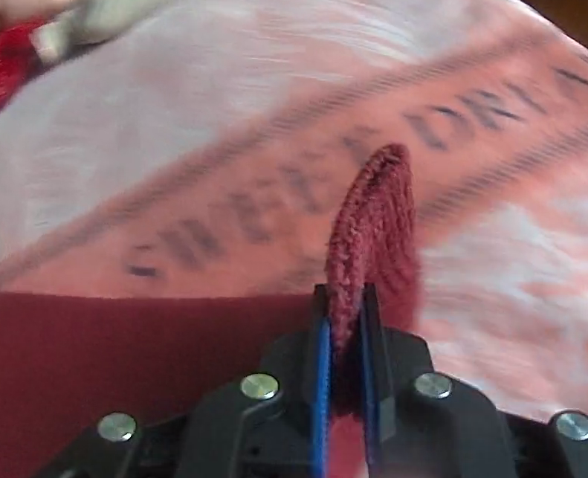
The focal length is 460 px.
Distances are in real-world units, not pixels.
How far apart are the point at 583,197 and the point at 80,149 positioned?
40.7cm

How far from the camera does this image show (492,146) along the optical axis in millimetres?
272

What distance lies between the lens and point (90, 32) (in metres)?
0.464

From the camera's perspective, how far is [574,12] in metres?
1.098

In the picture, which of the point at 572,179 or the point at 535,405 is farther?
the point at 572,179

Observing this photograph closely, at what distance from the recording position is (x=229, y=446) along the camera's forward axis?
2.58 inches

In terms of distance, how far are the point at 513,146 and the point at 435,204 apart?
0.226 ft

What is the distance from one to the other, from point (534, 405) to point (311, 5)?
0.387 metres

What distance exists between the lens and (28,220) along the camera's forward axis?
36.6cm

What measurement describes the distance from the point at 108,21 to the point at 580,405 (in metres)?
0.568

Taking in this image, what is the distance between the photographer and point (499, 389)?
0.203 metres

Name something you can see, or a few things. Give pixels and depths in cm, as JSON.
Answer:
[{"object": "bedspread", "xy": [564, 259], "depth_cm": 22.2}]

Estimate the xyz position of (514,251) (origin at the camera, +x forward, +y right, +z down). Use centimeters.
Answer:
(23.4, 12.1, 0.9)

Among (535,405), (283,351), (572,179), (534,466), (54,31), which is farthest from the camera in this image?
(54,31)

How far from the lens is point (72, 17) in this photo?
18.58 inches

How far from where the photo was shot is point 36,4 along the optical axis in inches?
21.15

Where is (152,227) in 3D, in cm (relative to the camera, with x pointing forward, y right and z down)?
(31.6, -10.1, -0.6)

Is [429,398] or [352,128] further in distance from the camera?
[352,128]
